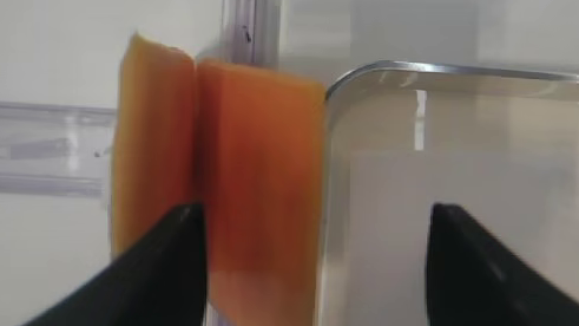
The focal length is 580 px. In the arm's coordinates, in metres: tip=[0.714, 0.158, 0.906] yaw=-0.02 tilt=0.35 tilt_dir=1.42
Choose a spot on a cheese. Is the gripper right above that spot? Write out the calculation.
Cheese: at (254, 202)
Going straight down, the gripper lands at: (311, 198)
Error right in the picture ≈ -0.016 m
Error up in the picture ≈ -0.005 m
Picture right, in the arm's axes = (cos(yaw), sin(yaw)) = (cos(-0.02), sin(-0.02)) = (1.000, -0.020)
Picture up, in the arm's axes = (-sin(yaw), cos(yaw)) = (0.020, 1.000)
Move = error right × picture right + error up × picture up = -0.016 × (1.000, -0.020) + (-0.005) × (0.020, 1.000) = (-0.016, -0.005) m
Target = tip + move = (0.714, 0.158) + (-0.016, -0.005) = (0.698, 0.153) m
Length of the move = √((-0.016)² + (-0.005)²) = 0.017 m
Lined up (within 0.02 m)? 0.017 < 0.02, so yes
